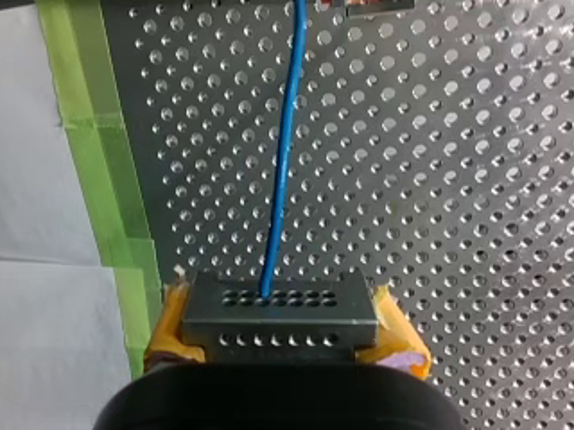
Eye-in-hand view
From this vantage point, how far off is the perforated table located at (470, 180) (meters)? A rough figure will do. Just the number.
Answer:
0.38
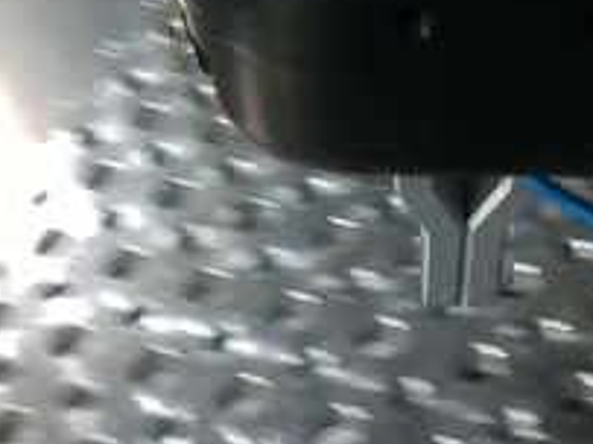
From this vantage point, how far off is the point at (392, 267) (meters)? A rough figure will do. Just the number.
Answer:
0.18
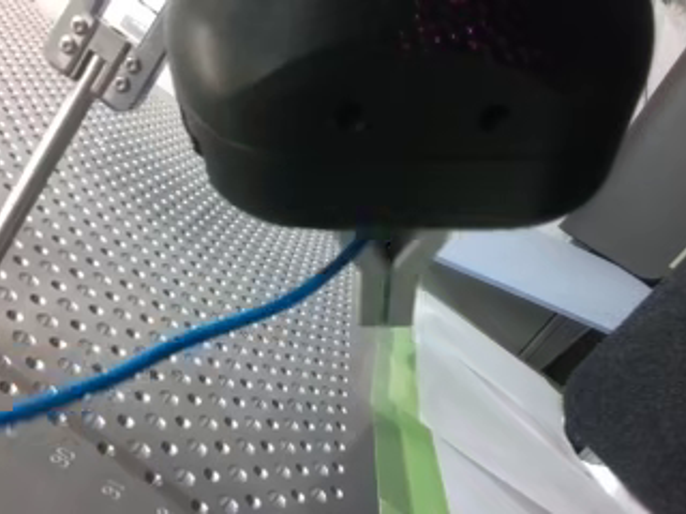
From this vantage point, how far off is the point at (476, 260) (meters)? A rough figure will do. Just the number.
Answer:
0.88
